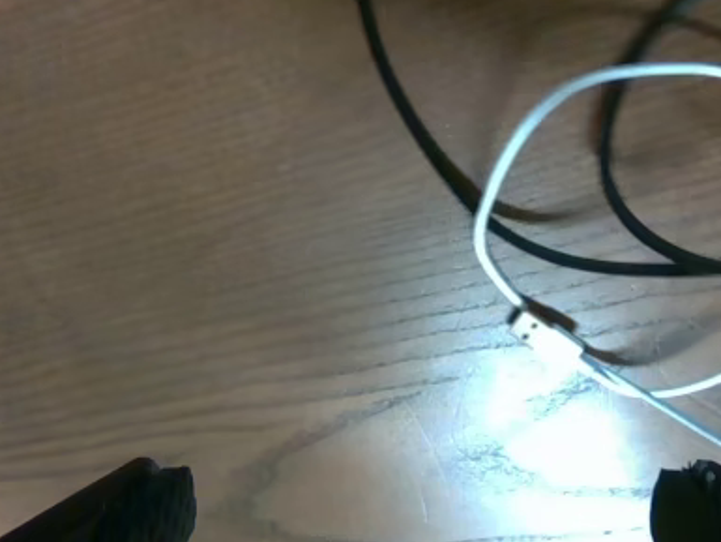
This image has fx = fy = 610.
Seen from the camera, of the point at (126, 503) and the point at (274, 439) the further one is the point at (274, 439).
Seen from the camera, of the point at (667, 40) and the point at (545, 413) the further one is the point at (545, 413).
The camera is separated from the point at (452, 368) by 24 centimeters.
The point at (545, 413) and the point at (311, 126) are 14 centimeters apart.
